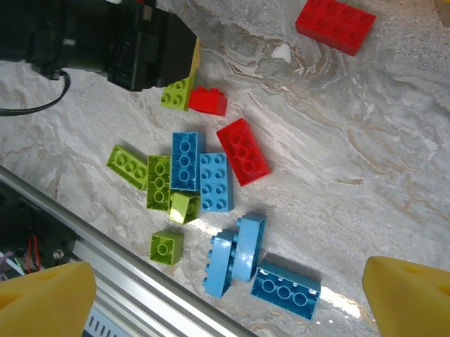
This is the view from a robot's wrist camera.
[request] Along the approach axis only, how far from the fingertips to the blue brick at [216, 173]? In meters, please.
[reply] 0.192 meters
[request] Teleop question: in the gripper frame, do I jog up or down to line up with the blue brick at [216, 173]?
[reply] Down
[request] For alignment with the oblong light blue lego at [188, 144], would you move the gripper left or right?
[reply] Left
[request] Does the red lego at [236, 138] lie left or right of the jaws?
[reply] Right
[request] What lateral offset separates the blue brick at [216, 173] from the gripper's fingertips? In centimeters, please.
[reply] Left: 1.1 centimeters
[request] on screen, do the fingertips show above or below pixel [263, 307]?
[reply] Above
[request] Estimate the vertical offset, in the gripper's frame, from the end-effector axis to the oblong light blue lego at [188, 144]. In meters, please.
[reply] Down: 0.035 meters
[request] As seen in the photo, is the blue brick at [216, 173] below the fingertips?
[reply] No
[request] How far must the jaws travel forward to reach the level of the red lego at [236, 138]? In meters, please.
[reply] 0.202 meters
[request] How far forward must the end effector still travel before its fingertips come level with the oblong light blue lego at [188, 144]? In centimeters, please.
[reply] 22.1 centimeters
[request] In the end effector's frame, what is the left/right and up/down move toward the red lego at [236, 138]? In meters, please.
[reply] Right: 0.011 meters; down: 0.022 meters
